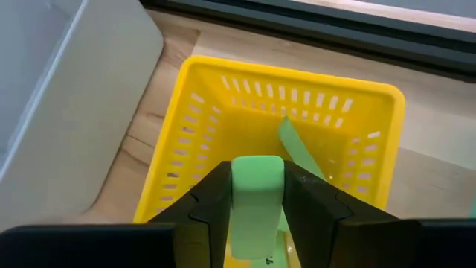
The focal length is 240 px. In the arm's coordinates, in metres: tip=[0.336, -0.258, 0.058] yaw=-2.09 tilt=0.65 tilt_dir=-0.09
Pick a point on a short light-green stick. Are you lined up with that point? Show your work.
Short light-green stick: at (256, 187)
Where the gripper would land, going straight down: (260, 173)
Error right in the image ≈ 0.002 m
Error up in the image ≈ -0.006 m
Image right, in the arm's axes = (cos(yaw), sin(yaw)) = (cos(-2.09), sin(-2.09)) = (-0.496, -0.868)
Image up, in the arm's axes = (-sin(yaw), cos(yaw)) = (0.868, -0.496)
Move = error right × image right + error up × image up = 0.002 × (-0.496, -0.868) + (-0.006) × (0.868, -0.496) = (-0.006, 0.001) m
New position = tip + move = (0.336, -0.258) + (-0.006, 0.001) = (0.330, -0.257) m
Length of the move = √((-0.006)² + 0.001²) = 0.006 m
Lined up (within 0.02 m)? 0.006 < 0.02, so yes
